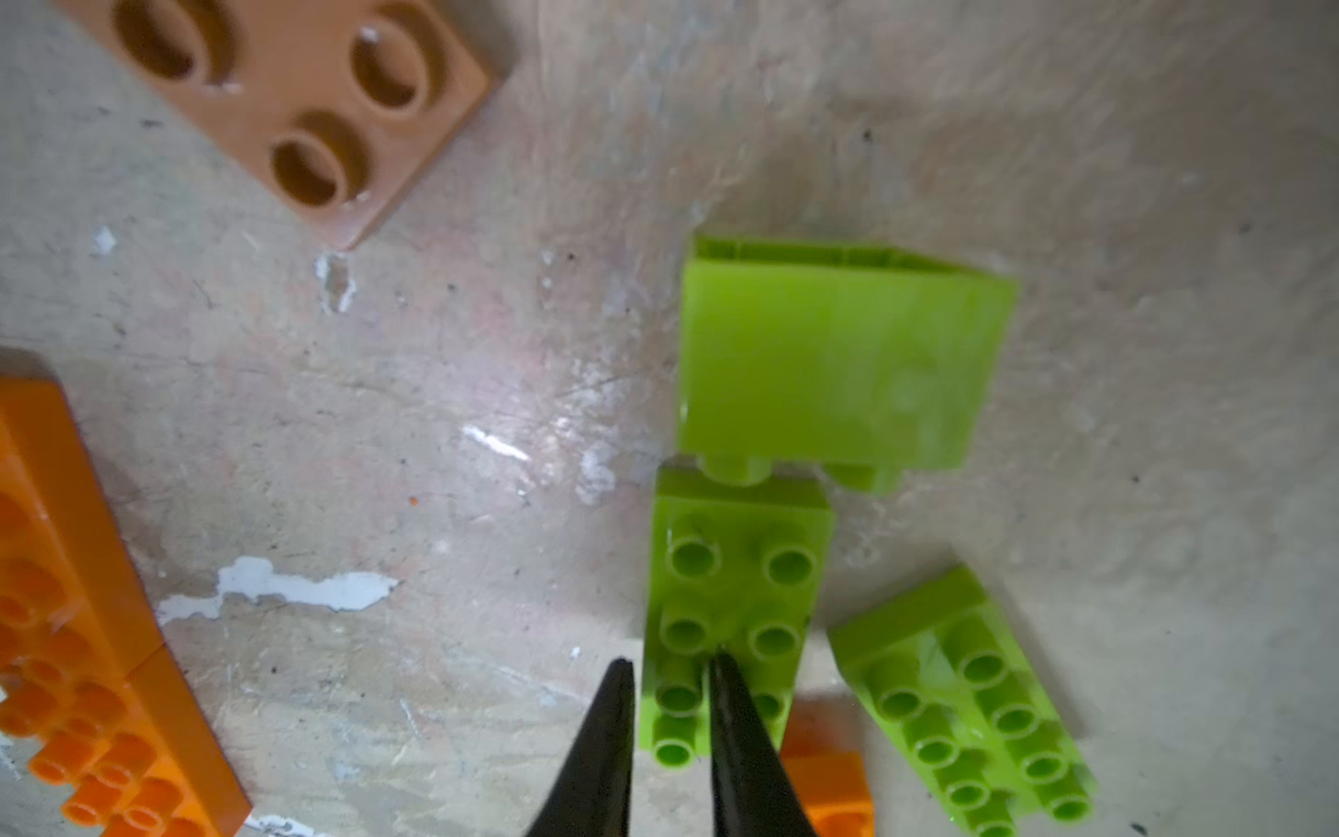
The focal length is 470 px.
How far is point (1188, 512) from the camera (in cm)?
8.8
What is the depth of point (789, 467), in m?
0.087
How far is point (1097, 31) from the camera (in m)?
0.061
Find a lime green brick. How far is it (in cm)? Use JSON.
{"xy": [932, 660], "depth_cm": 9.2}
